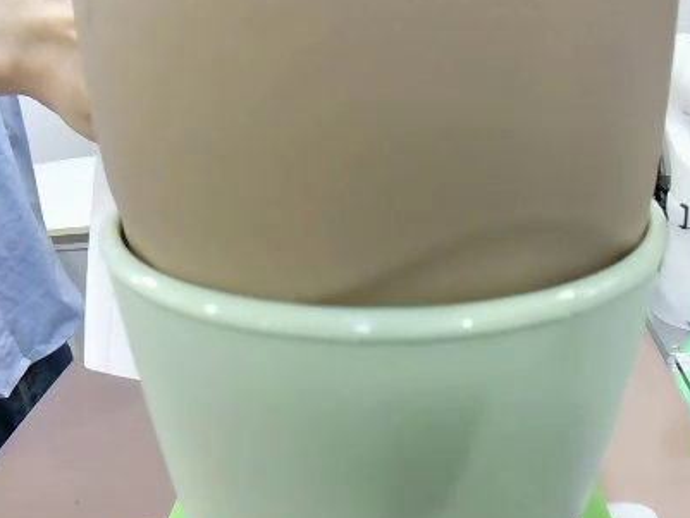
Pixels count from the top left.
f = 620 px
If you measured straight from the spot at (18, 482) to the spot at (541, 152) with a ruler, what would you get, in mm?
around 537 millimetres

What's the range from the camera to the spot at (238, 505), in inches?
around 3.0 inches

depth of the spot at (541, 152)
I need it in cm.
around 5.6 centimetres

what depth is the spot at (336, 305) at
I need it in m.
around 0.062 metres

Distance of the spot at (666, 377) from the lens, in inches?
around 19.9 inches

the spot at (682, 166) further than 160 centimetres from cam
no

